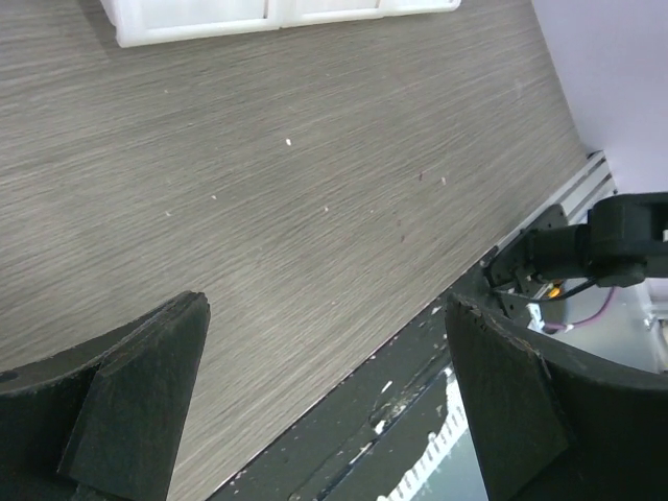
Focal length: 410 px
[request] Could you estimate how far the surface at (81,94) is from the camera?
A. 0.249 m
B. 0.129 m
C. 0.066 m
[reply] A
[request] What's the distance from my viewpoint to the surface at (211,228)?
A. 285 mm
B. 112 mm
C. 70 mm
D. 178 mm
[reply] A
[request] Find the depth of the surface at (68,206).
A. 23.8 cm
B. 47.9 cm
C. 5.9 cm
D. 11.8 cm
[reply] A
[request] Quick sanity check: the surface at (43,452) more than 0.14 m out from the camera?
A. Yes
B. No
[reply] B
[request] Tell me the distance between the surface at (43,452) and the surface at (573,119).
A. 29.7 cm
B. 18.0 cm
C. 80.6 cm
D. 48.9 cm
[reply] C
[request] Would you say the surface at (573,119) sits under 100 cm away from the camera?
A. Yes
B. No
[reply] A
